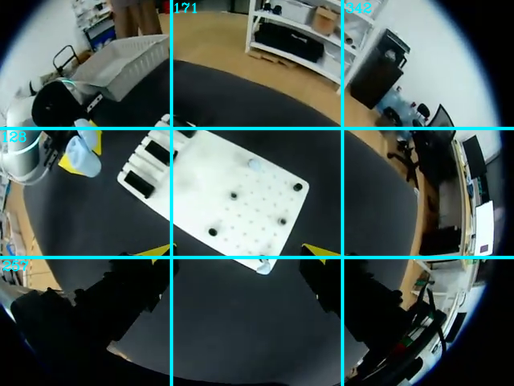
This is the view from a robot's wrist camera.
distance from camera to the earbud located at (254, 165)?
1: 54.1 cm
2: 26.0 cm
2

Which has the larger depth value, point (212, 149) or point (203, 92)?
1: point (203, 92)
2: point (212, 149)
1

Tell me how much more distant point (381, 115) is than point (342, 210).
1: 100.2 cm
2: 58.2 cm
1

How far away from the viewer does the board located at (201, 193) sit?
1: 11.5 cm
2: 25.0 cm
2

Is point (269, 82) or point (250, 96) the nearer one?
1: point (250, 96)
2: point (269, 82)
1

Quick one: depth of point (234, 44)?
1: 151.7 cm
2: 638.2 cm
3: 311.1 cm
1

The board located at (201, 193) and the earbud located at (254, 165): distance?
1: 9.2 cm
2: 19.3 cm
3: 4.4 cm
1

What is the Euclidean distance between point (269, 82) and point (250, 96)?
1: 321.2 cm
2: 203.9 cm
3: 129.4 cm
3

